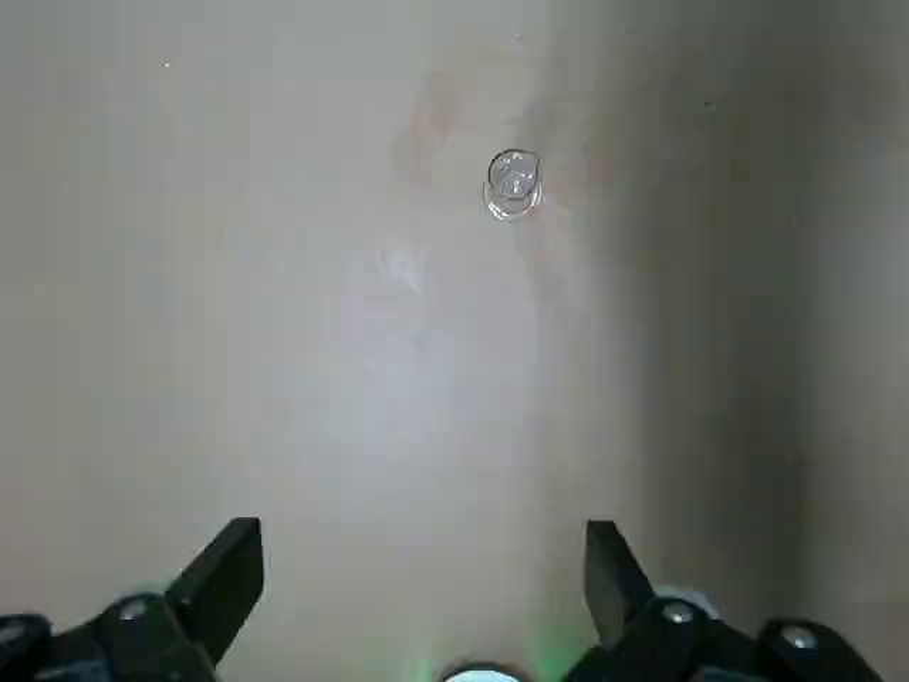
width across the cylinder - 0.059m
